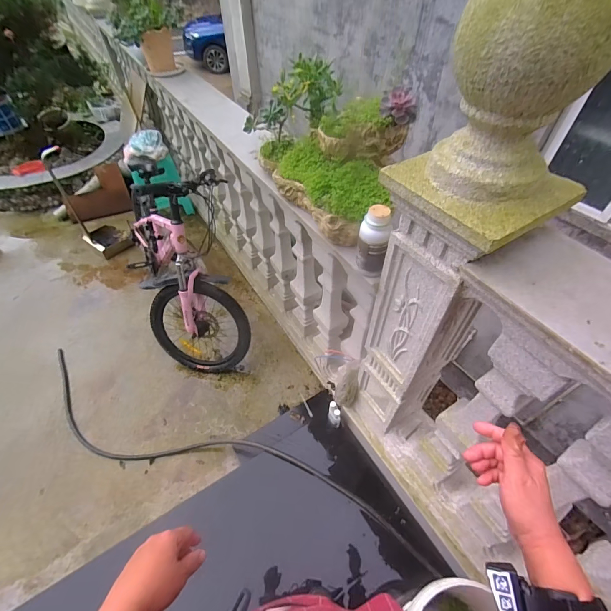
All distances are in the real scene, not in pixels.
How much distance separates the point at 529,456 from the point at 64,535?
1.630 meters

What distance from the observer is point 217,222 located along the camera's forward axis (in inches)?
89.13

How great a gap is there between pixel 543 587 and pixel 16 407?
2.089 m

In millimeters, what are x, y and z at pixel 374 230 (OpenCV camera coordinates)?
(154, -167, 735)

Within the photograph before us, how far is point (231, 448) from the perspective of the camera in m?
1.450

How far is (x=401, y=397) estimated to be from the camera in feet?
3.316

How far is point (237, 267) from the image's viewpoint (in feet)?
7.080

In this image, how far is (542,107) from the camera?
42.6cm

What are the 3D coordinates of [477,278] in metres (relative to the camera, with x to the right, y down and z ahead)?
(0.286, -0.045, 0.548)

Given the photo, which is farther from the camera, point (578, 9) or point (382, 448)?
point (382, 448)

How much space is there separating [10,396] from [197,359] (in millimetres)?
941

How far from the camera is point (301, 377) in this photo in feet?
5.496

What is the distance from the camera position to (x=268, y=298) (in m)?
1.932

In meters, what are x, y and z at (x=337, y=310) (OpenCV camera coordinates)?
(0.133, 0.020, 1.356)

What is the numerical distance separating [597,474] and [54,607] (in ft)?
5.588

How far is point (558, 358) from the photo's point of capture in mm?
520

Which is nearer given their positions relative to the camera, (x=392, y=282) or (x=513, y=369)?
(x=513, y=369)

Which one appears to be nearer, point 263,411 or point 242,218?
point 263,411

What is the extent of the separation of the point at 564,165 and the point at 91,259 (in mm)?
3126

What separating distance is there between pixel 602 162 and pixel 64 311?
3.286 m

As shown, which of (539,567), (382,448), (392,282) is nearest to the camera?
(539,567)

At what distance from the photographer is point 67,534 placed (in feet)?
4.148

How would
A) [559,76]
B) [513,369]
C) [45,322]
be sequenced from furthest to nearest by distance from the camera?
[45,322], [513,369], [559,76]
